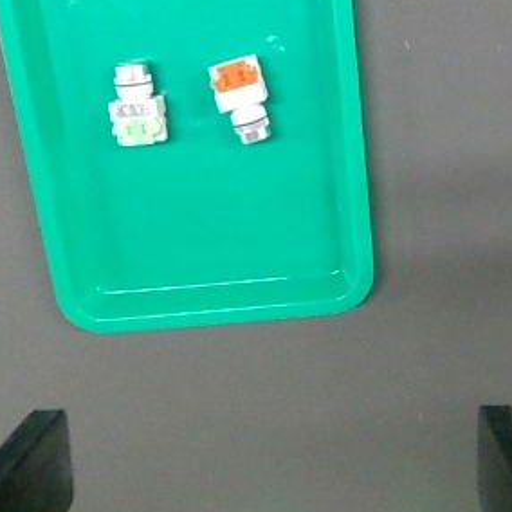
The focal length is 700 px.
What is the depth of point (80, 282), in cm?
58.0
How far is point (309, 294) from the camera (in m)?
0.58
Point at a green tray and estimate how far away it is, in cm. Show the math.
Location: (201, 228)
Endpoints: (19, 129), (357, 95)
Apparent span = √((357 − 19)² + (129 − 95)²) = 340 px
Real span ≈ 26.0 cm
Distance = focal length × real span / apparent span = 700 × 26.0 / 340 = 53.5 cm
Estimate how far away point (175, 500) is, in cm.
66.0
